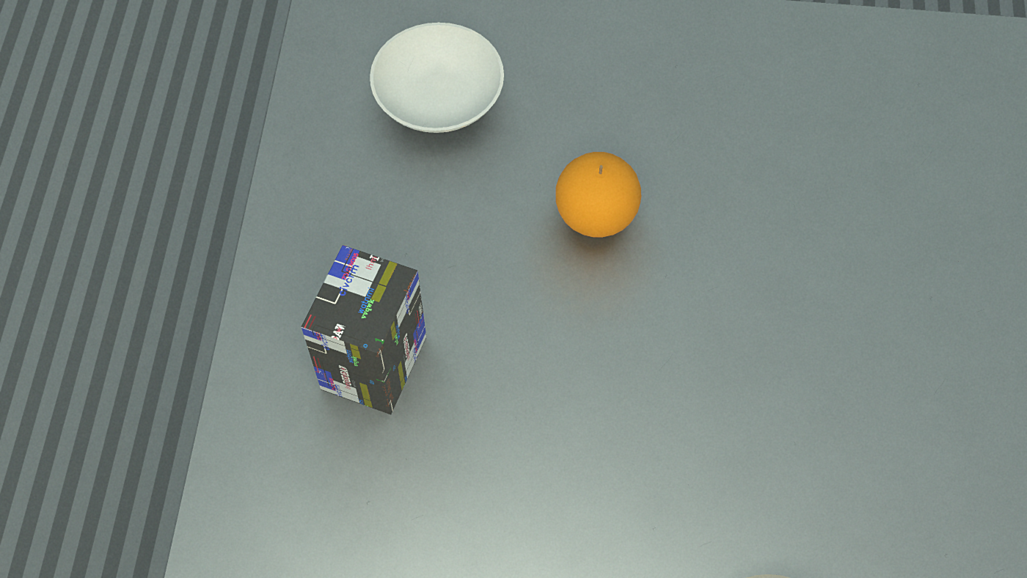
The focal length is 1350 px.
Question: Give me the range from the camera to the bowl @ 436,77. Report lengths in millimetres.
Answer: 1265 millimetres or so.

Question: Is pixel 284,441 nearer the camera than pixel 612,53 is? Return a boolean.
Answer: True

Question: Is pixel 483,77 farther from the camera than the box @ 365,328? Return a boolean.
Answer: True

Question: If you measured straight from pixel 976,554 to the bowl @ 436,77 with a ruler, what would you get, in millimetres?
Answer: I'd say 632 millimetres.

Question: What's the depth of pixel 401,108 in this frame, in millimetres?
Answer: The camera is 1243 millimetres from pixel 401,108.

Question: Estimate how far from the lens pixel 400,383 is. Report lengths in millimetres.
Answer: It's about 1102 millimetres away.

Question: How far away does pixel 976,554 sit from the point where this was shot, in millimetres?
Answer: Maybe 1053 millimetres.

